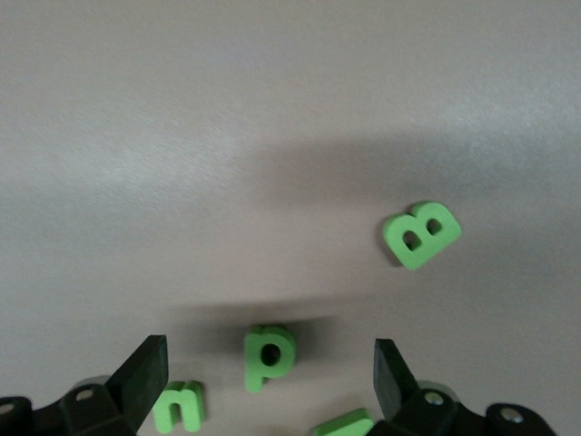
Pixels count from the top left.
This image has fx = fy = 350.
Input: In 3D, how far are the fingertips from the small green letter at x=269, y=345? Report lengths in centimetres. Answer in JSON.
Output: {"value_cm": 1.7}
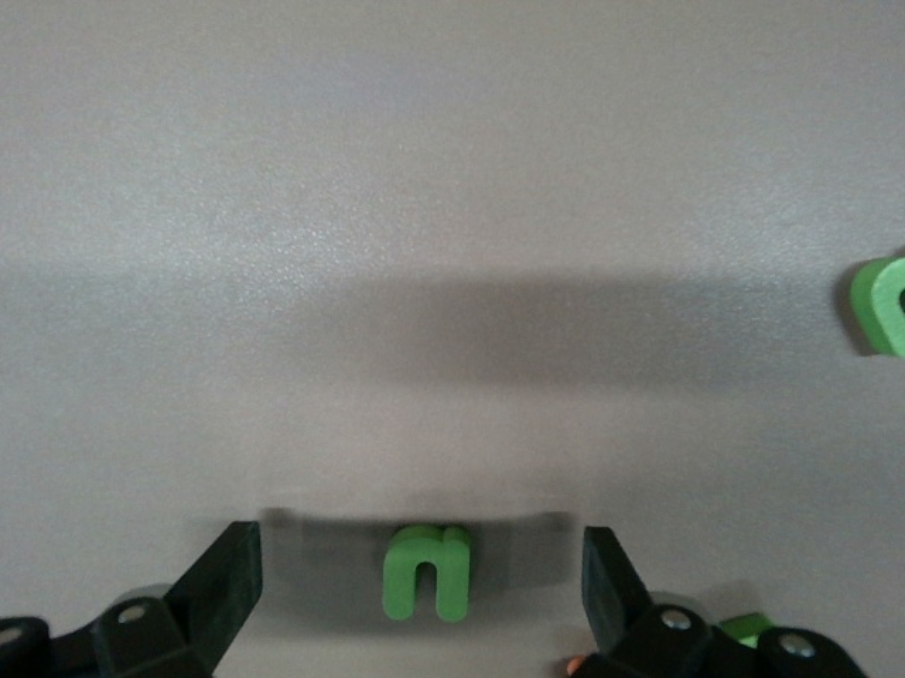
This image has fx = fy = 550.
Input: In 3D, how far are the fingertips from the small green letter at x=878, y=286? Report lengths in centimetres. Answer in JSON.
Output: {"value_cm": 14.4}
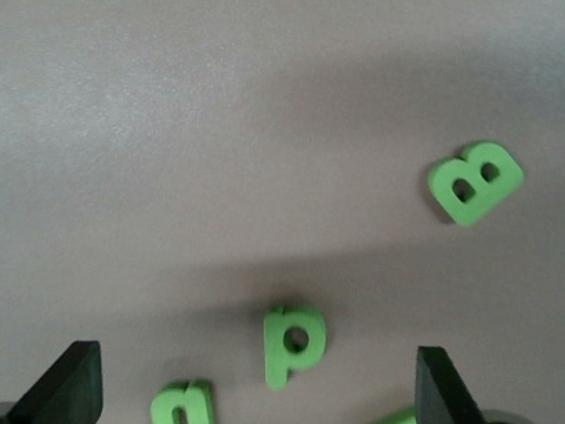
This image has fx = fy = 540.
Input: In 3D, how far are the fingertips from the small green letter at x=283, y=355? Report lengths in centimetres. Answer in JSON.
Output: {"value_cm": 5.1}
